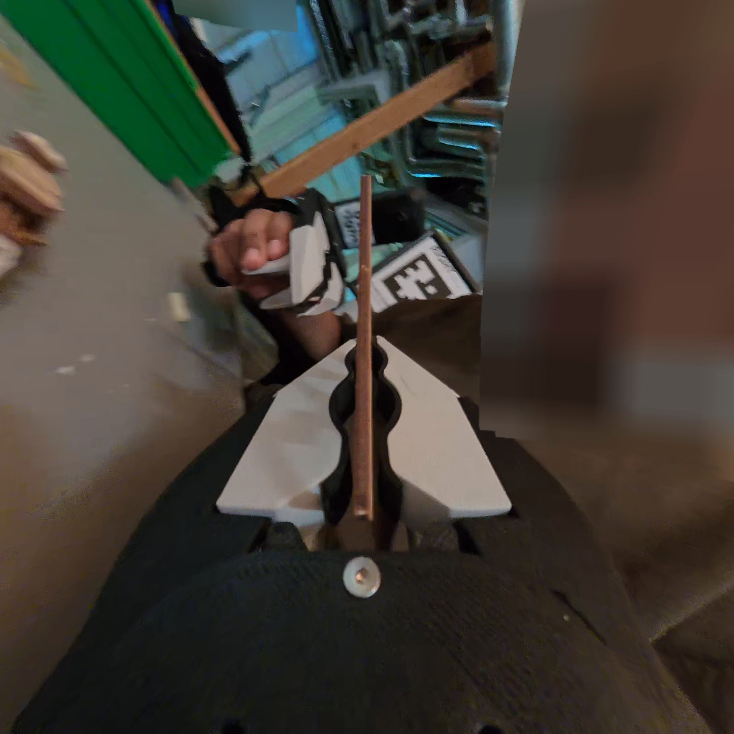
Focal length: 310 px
Q: Looking at this photo, is the thin wooden sheet near 365,317 or the point at 349,346 farther from where the picture was taken? Answer in a sentence.
A: When the thin wooden sheet near 365,317 and the point at 349,346 are compared by camera distance, the farther is the point at 349,346.
Q: Check whether the point at 260,233 lies at a greater depth than the point at 306,489. (yes/no)
A: yes
Q: In this photo, does the point at 418,384 lie less than 7.9 in from the point the shot was taken from? (yes/no)
A: yes
Q: Distance from camera to the point at 180,312: does it exceed 20 in? (yes/no)
A: no
Q: Which is at a greater distance from the camera, the point at 297,367 or the point at 207,462? Answer in a sentence.
A: Given the point at 297,367 and the point at 207,462, the farther one from the lens is the point at 297,367.
Q: How far apart, point to point, are the point at 349,346 and the thin wooden sheet near 365,317? Round it. Answer in a sentence.
A: The actual distance between the point at 349,346 and the thin wooden sheet near 365,317 is close to 1 in.
